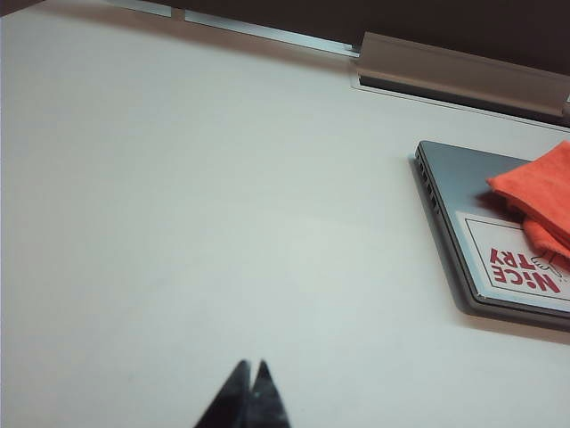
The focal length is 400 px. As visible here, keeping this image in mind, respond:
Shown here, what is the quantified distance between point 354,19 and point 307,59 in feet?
0.34

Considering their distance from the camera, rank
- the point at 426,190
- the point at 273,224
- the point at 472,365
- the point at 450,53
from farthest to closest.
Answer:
the point at 450,53
the point at 426,190
the point at 273,224
the point at 472,365

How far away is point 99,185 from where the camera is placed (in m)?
0.32

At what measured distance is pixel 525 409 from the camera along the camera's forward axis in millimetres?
235

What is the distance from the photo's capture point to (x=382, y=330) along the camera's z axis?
26.1 centimetres

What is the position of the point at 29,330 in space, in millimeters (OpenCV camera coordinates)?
(-141, 62, 218)

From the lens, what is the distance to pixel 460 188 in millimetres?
381

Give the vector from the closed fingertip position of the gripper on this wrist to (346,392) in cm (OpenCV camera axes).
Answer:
(3.9, 6.0, 12.8)

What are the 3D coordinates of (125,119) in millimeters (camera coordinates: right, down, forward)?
(-168, -96, 409)

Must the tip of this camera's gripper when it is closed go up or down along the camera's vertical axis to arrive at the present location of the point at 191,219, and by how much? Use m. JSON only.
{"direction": "up", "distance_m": 0.034}

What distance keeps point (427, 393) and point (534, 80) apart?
25.44 inches

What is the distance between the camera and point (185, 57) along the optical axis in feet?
1.88

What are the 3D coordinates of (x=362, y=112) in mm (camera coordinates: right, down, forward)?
(93, -136, 538)

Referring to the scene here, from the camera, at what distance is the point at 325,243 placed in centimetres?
31.7

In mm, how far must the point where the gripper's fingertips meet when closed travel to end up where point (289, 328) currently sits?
157

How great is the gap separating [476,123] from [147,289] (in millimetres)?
515

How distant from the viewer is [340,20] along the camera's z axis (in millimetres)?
681

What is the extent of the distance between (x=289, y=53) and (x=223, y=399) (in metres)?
0.67

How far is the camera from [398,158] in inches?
17.84

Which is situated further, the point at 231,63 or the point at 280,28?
the point at 280,28

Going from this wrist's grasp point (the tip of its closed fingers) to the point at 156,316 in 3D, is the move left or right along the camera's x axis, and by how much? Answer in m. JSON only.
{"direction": "left", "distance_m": 0.071}

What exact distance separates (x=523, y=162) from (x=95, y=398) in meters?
0.46

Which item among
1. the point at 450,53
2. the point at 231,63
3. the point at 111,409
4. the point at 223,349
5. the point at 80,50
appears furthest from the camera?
the point at 450,53

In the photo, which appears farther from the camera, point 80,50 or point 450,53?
point 450,53

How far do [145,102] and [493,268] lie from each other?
38.0 centimetres

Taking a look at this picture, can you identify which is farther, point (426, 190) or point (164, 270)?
point (426, 190)

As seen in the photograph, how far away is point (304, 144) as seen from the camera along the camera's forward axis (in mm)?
439
